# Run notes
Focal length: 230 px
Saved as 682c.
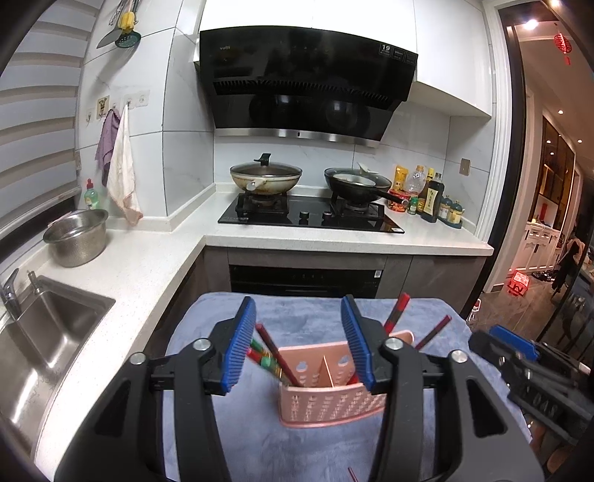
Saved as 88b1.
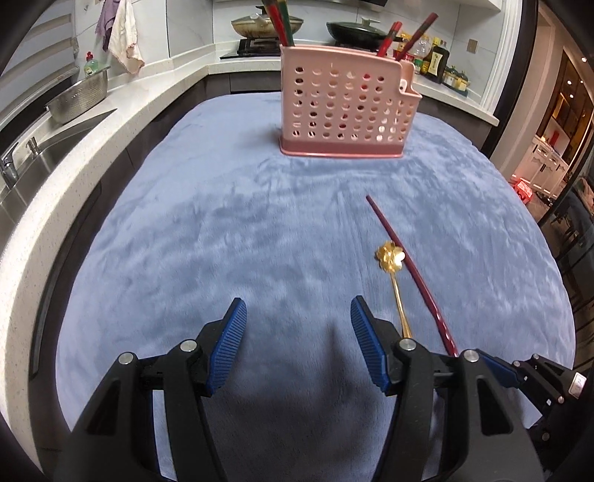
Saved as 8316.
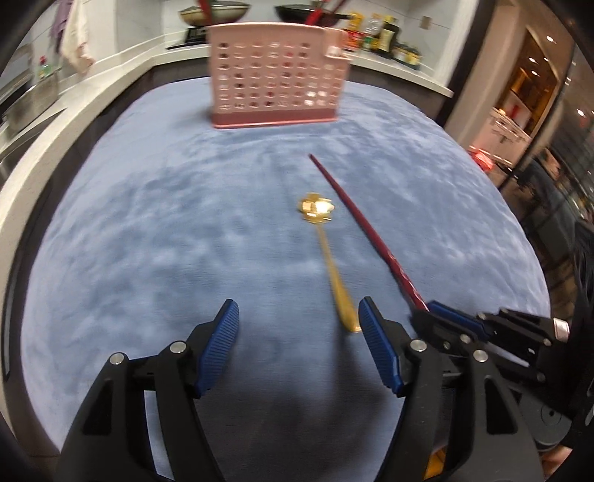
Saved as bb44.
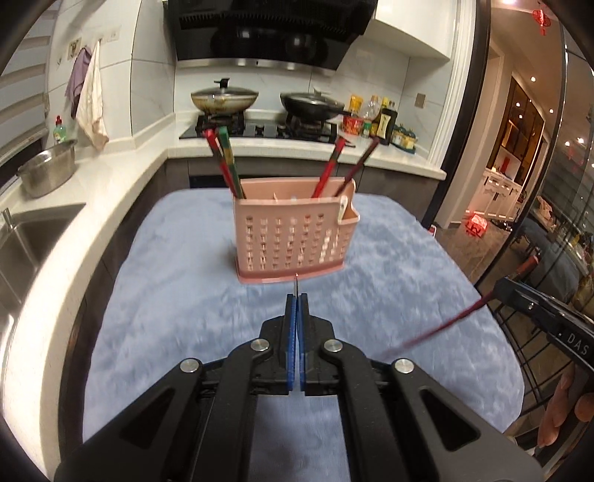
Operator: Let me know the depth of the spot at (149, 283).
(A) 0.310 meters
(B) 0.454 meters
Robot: A
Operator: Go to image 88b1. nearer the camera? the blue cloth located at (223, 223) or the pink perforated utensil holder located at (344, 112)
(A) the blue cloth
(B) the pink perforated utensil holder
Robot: A
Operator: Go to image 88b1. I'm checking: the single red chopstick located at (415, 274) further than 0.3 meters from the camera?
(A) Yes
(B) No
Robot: B
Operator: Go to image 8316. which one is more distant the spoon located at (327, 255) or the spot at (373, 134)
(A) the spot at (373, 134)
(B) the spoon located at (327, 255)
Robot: A
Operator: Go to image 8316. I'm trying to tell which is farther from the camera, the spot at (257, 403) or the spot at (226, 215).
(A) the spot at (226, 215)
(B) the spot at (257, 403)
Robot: A
